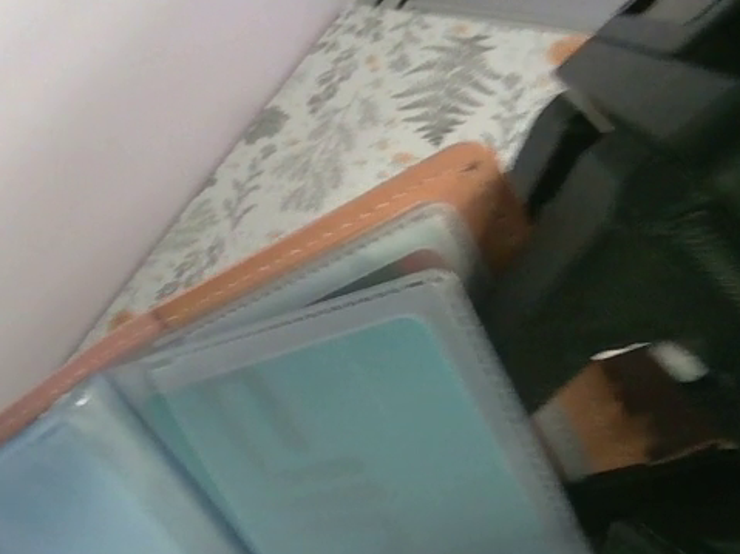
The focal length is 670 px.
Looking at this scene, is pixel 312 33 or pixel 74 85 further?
pixel 312 33

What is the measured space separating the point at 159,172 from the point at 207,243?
0.081 meters

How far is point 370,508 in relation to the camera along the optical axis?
0.342 ft

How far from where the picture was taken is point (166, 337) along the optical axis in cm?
10.5

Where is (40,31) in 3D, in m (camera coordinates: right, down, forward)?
(-0.242, -0.181, 0.470)

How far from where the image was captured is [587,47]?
0.117 m

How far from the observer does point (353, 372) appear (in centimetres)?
9.3

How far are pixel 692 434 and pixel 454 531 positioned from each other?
0.039 meters

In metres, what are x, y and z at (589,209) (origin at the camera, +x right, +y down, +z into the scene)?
(0.024, -0.007, 0.078)

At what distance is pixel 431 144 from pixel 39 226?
0.360m

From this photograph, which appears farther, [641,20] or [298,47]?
[298,47]

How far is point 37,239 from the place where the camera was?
524 mm

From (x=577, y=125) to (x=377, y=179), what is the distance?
540mm

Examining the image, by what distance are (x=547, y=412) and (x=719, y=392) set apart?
28 mm

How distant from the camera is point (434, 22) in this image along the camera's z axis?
29.34 inches

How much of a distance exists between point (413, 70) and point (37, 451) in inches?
26.07

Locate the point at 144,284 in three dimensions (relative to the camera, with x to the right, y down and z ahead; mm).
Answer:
(-216, 7, 619)

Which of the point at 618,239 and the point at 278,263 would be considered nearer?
the point at 618,239

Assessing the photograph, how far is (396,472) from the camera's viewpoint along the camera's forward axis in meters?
0.100

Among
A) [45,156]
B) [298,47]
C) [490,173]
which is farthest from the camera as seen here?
[298,47]

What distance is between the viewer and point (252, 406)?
10.1 centimetres

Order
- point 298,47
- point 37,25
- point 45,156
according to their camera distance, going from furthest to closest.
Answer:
point 298,47, point 45,156, point 37,25

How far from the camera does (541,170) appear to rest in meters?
0.102
